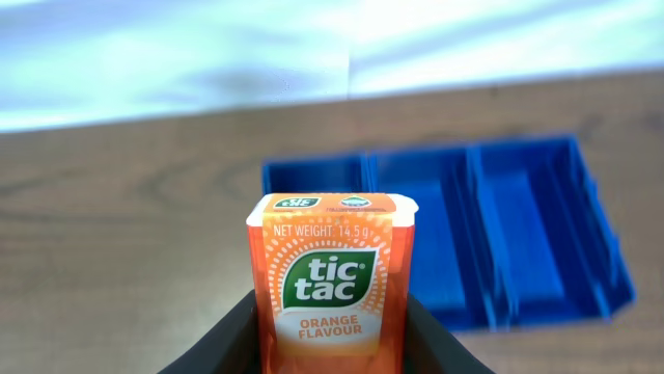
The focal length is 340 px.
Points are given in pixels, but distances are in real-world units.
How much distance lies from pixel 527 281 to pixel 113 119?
1.731 ft

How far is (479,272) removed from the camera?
30.9cm

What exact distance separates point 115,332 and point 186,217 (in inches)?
5.29

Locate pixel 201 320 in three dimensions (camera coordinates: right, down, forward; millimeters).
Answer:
(-127, 136, 344)

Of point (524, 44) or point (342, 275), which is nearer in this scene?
point (342, 275)

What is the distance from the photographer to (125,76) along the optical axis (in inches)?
14.40

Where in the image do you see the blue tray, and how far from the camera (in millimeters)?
(540, 310), 326 millimeters

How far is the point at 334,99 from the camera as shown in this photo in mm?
439

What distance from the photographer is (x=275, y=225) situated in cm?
6.7

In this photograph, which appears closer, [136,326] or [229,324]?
[229,324]

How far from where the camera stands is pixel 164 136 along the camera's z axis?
42.6cm

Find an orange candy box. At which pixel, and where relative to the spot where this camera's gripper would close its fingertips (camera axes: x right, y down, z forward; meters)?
(332, 259), offset (0.001, -0.021, -0.028)

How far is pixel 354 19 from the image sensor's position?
1.029 feet

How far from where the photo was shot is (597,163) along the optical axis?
1.312 feet

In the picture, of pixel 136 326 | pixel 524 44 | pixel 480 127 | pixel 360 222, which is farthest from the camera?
pixel 480 127

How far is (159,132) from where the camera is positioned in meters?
0.428

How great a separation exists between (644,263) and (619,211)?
58mm

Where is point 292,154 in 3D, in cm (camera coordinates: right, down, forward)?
(-4.0, -4.1, 41.2)

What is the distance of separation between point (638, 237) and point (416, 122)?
274 mm
